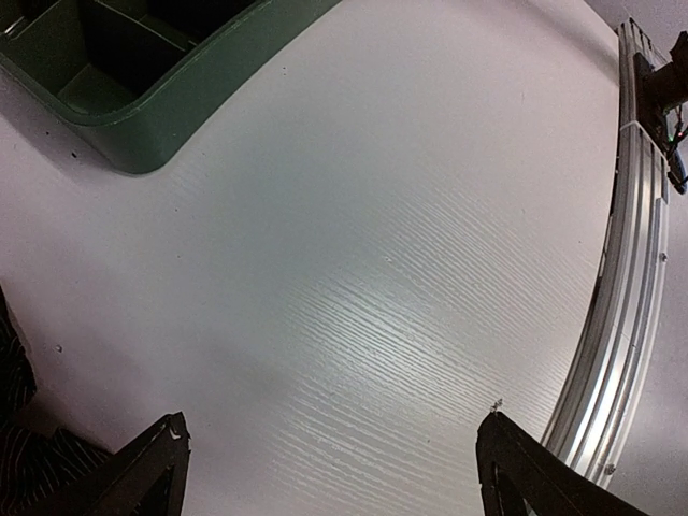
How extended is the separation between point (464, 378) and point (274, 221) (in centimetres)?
16.3

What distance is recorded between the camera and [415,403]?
0.22m

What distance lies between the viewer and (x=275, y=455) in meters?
0.19

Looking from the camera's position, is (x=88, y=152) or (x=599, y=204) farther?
(x=599, y=204)

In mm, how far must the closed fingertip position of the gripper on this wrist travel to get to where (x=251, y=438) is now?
120

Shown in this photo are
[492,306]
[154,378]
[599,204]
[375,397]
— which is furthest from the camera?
[599,204]

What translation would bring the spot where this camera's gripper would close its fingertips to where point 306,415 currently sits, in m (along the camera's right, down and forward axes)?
(-0.016, 0.043, 0.107)

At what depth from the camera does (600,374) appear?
25.3 centimetres

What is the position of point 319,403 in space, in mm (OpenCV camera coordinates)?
(-8, 89, 203)

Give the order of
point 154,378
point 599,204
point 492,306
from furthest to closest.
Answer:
point 599,204 → point 492,306 → point 154,378

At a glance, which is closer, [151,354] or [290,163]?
[151,354]

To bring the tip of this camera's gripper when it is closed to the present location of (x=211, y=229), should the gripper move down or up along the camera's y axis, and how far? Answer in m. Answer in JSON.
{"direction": "up", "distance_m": 0.066}

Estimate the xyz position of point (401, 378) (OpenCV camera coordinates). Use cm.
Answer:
(4.2, 8.0, 21.8)

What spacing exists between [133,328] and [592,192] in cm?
40.8

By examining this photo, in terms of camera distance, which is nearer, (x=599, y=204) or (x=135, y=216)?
(x=135, y=216)

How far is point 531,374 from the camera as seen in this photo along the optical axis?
245 millimetres

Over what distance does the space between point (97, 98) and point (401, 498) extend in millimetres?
337

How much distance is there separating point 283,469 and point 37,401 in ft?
0.52

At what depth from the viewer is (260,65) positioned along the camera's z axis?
224 mm

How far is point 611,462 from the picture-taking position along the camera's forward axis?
0.775ft

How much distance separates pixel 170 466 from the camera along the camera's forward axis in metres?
0.08

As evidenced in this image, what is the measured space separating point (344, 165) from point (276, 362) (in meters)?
0.13

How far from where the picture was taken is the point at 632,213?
307 mm

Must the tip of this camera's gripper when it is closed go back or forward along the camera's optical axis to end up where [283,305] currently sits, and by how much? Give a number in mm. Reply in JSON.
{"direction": "forward", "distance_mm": 116}

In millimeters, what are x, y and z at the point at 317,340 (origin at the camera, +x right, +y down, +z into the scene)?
(-10, 52, 210)

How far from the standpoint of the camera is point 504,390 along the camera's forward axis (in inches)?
9.30

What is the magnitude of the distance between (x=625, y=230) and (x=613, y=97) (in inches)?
8.24
